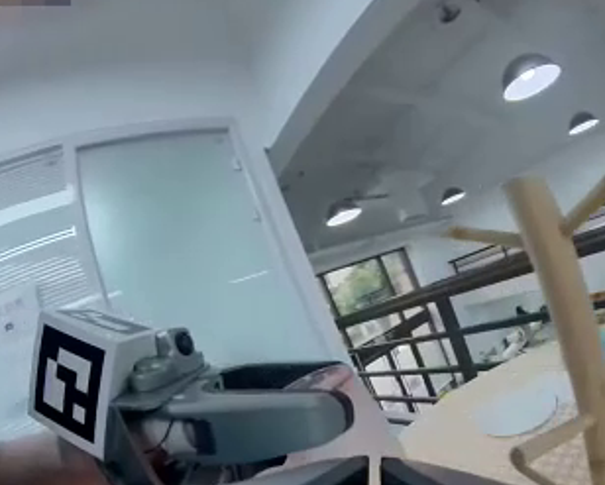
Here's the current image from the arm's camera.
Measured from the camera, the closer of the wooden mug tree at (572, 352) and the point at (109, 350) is the wooden mug tree at (572, 352).
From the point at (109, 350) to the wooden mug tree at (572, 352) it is 0.23 m.
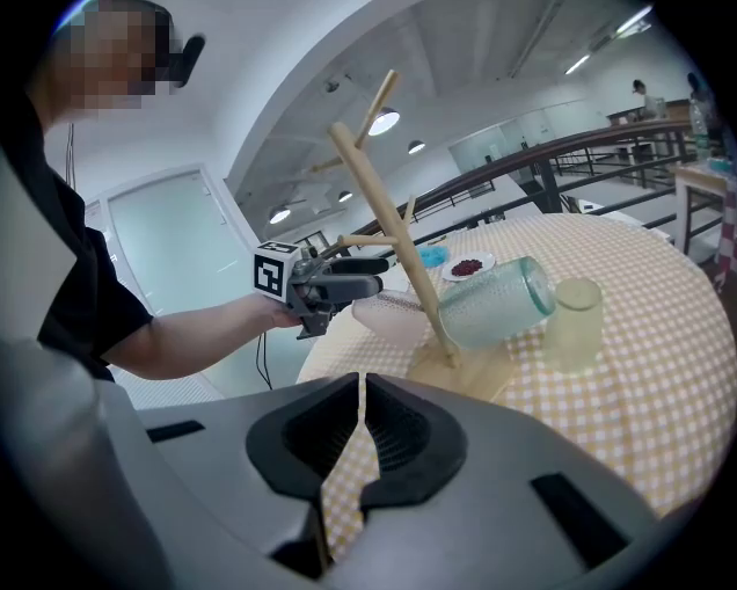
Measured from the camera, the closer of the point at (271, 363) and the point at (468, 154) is the point at (271, 363).
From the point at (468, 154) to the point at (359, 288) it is 7.24 m.
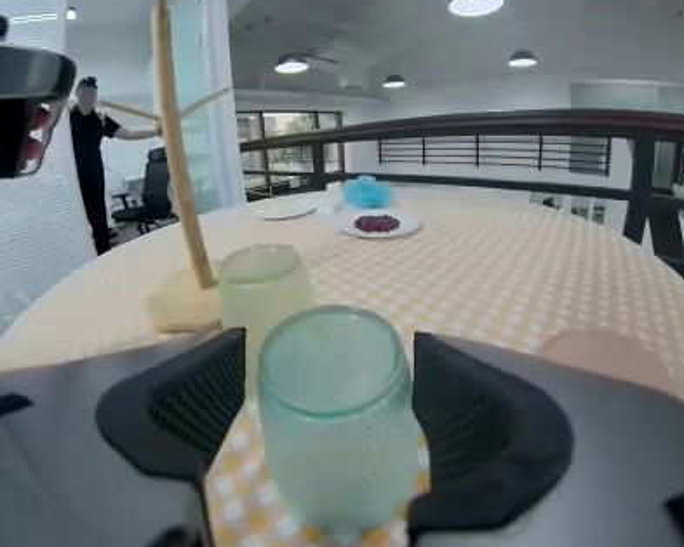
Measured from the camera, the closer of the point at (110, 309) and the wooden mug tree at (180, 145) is the wooden mug tree at (180, 145).
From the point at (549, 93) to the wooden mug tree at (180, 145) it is 6.94 m.
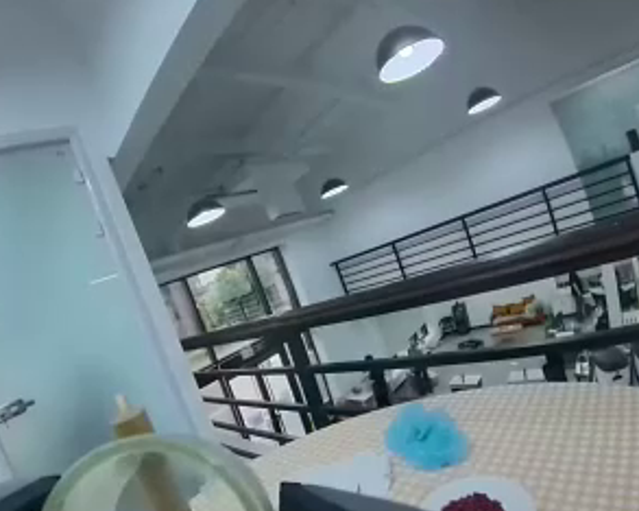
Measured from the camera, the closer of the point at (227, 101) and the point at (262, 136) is the point at (227, 101).
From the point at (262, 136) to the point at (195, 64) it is 4.14 m.
